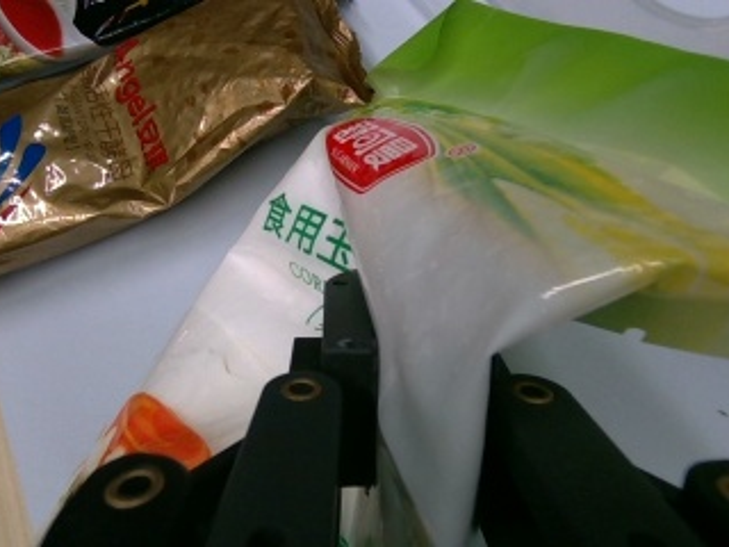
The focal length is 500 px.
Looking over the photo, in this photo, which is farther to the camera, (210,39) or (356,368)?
(210,39)

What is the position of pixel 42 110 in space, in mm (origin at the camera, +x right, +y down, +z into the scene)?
(-120, -61, 178)

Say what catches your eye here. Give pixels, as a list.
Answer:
- film (541,194)

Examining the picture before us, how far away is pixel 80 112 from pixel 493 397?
18.3 centimetres

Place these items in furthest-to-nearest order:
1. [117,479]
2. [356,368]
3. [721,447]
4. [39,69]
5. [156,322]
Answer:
[39,69]
[156,322]
[721,447]
[356,368]
[117,479]

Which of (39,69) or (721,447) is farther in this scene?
(39,69)

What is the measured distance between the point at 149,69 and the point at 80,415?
0.127 metres

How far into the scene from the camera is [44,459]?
0.508ft

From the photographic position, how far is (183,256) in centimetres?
18.2

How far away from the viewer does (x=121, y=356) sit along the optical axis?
168mm

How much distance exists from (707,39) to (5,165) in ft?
0.873

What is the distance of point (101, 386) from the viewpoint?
0.164 metres

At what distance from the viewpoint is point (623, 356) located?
0.508 ft

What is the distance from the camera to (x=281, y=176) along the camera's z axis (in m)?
0.192

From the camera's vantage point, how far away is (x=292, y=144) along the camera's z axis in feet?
0.650

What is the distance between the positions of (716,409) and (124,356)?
0.186 metres

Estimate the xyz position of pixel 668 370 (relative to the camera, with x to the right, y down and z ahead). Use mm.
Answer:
(91, 29, 152)

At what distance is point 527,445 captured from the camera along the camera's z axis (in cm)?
6.1
